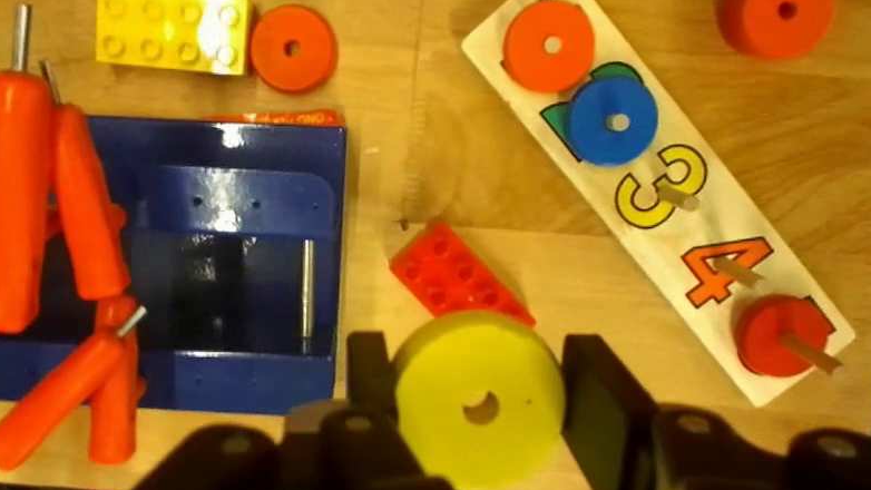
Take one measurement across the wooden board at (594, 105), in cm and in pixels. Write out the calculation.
Actual size ≈ 17.1 cm
Edge pixels: (508, 0), (753, 300)
Size in the image = sqrt((753 - 508)^2 + (300 - 0)^2) = 387 px
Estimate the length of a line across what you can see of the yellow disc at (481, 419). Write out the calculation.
Actual size ≈ 3.7 cm
Edge pixels: (472, 311), (487, 487)
Size in the image = sqrt((487 - 472)^2 + (487 - 311)^2) = 177 px
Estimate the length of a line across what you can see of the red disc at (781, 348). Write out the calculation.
Actual size ≈ 3.6 cm
Edge pixels: (779, 377), (785, 297)
Size in the image = sqrt((785 - 779)^2 + (377 - 297)^2) = 80 px
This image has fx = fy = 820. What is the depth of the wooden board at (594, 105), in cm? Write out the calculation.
Depth = focal length * actual size / size in the image = 820 * 17.1 / 387 = 36.2 cm
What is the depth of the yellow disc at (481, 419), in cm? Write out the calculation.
Depth = focal length * actual size / size in the image = 820 * 3.7 / 177 = 17.1 cm
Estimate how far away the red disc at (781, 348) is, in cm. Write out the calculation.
Depth = focal length * actual size / size in the image = 820 * 3.6 / 80 = 36.9 cm
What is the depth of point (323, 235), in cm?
29.5
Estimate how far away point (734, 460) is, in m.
0.118
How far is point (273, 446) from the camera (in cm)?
12.3
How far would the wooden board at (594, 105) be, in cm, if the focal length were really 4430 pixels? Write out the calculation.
Depth = focal length * actual size / size in the image = 4430 * 17.1 / 387 = 195.7 cm
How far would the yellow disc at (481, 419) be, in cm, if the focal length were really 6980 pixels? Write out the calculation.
Depth = focal length * actual size / size in the image = 6980 * 3.7 / 177 = 145.9 cm
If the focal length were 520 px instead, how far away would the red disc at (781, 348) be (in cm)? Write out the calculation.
Depth = focal length * actual size / size in the image = 520 * 3.6 / 80 = 23.4 cm
